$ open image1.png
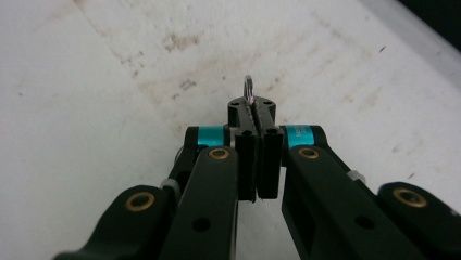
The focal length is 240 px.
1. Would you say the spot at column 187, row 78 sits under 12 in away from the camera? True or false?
true
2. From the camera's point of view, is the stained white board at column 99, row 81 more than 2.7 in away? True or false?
true
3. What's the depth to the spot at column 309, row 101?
around 5.2 in
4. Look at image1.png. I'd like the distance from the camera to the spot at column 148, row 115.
around 4.9 in
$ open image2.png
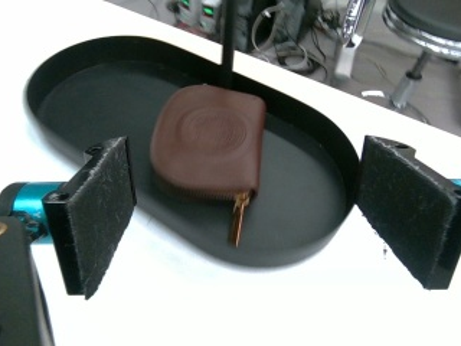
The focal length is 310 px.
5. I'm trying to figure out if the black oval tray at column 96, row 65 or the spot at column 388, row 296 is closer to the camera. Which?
the spot at column 388, row 296
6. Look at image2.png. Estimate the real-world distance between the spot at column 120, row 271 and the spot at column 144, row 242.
around 0.9 in
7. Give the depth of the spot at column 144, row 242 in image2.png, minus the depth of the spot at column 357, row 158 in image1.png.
3.6 in
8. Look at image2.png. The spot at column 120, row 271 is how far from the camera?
around 7.8 in
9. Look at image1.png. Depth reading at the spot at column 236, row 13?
around 6.1 in
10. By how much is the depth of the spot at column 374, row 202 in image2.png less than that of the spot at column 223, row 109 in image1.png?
0.9 in
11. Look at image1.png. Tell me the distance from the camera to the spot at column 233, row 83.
around 5.3 in
